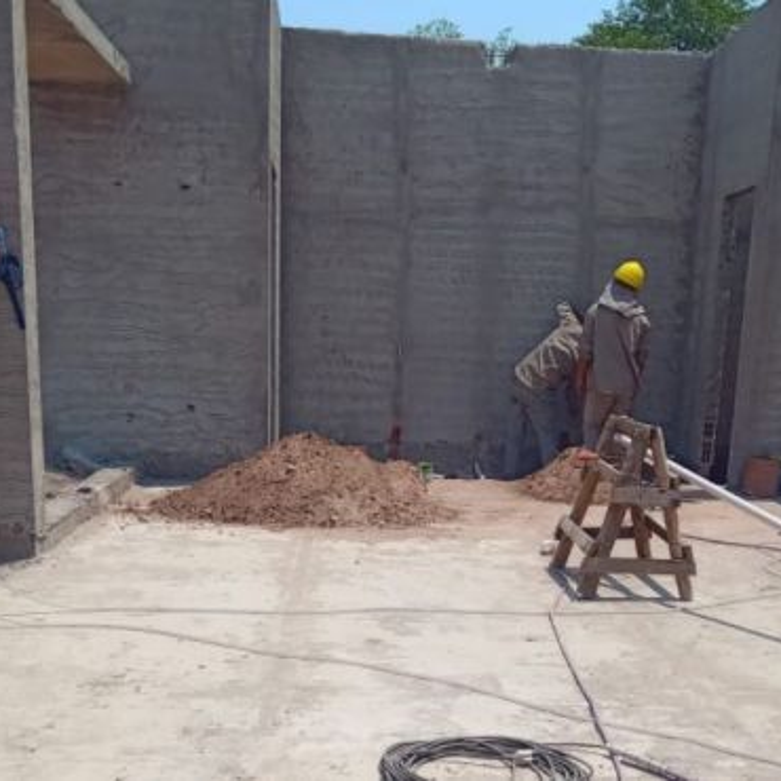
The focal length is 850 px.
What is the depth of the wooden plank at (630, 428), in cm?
539.1
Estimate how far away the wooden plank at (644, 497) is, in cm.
516.0
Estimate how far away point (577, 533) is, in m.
5.430
